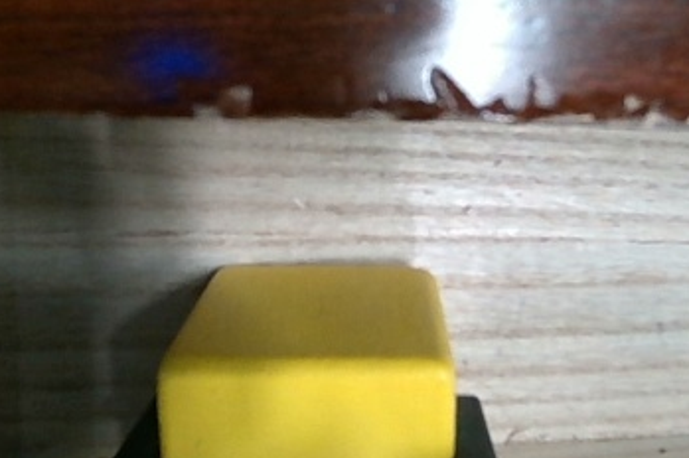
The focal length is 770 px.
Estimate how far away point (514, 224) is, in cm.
18.1
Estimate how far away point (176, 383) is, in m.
0.126
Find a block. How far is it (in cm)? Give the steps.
Position in the image: (308, 374)
Edges: (160, 443), (453, 443)
Size in the image = 453 - 160 = 293 px
Actual size ~ 4.9 cm
Depth = focal length * actual size / size in the image = 770 * 4.9 / 293 = 12.9 cm
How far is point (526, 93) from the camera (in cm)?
8.2
